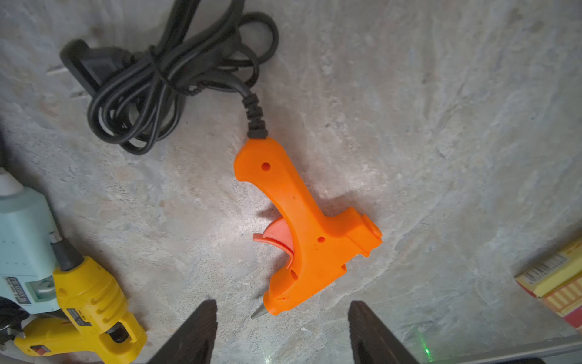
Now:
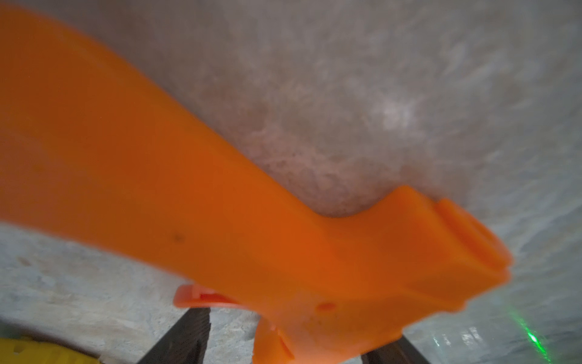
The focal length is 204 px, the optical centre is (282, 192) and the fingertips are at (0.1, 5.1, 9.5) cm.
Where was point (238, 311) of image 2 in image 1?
[256, 267]
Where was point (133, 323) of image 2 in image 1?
[184, 265]
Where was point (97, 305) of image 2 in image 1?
[173, 244]
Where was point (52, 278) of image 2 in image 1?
[166, 218]
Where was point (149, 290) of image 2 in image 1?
[214, 238]
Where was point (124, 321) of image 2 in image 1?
[179, 262]
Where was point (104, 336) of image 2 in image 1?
[152, 275]
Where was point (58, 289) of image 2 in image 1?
[161, 226]
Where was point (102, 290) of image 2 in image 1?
[186, 232]
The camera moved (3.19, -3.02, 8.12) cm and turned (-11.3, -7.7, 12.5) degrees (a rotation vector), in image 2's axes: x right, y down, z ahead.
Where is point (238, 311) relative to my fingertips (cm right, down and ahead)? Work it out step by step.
In image 1: (256, 267)
Lens distortion: small
Without the rotation = (256, 267) rotated by (11.3, 7.7, -12.5) degrees = (296, 225)
Parallax in y = 225 - 311 = -86 px
Pixels from centre = 225 - 192 = 33 px
Depth = (focal length * move down - pixels from centre * move ahead) / parallax = (204 * (-3.02) - 33 * 8.12) / (-86) = (-616.08 - 267.96) / (-86) = -884.04 / (-86) = 10.3 cm
Right of the camera ≈ -2.2 cm
Down from the camera ≈ 5.6 cm
From the fingertips = (right, down, depth) - fingertips = (-2.2, 5.6, 10.3) - (0.1, 5.1, 9.5) = (-2.3, 0.5, 0.8) cm
Would closing now pinch that exact spot? maybe
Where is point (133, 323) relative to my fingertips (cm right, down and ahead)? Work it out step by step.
In image 1: (184, 265)
Lens distortion: small
Without the rotation = (184, 265) rotated by (11.3, 7.7, -12.5) degrees = (232, 234)
Parallax in x = 232 - 133 = 99 px
Pixels from centre = 232 - 282 = -50 px
Depth = (focal length * move right - pixels from centre * move ahead) / parallax = (204 * 3.19 - (-50) * 8.12) / 99 = (650.76 - (-406)) / 99 = 1056.76 / 99 = 10.7 cm
Right of the camera ≈ -7.8 cm
Down from the camera ≈ 6.4 cm
From the fingertips = (right, down, depth) - fingertips = (-7.8, 6.4, 10.7) - (0.1, 5.1, 9.5) = (-7.9, 1.3, 1.2) cm
Would closing now pinch that exact spot? no
